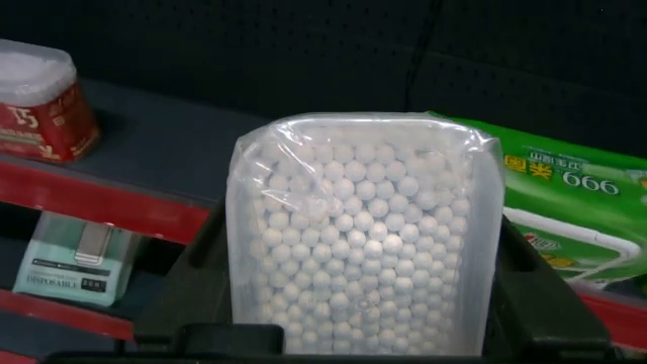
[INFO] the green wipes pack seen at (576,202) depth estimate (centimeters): 21.2
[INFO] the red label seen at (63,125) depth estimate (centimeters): 27.4
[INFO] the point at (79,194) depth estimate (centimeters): 30.1
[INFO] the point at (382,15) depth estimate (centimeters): 43.4
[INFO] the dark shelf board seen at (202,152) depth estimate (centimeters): 33.4
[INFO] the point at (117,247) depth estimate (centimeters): 60.7
